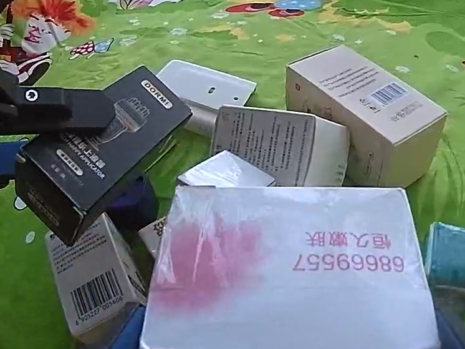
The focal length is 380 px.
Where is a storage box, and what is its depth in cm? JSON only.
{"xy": [393, 123], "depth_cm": 20.2}
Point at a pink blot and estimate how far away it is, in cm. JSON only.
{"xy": [213, 258], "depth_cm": 11.4}
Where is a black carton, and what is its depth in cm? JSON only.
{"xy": [67, 176], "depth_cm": 12.4}
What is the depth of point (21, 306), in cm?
19.7
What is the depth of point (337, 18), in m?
0.384
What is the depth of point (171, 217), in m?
0.124
